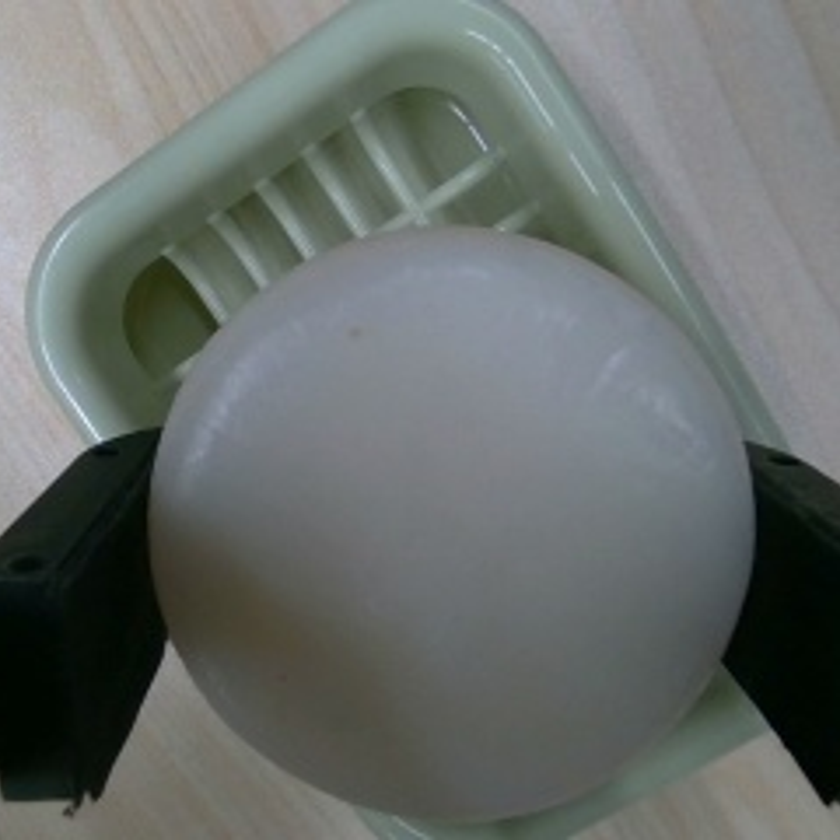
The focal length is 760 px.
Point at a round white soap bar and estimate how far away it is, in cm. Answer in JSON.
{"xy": [453, 502], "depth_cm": 7.3}
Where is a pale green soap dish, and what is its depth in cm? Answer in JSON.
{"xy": [411, 124], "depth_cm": 11.0}
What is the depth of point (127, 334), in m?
0.11
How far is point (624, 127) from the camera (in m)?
0.13
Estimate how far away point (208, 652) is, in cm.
8.0
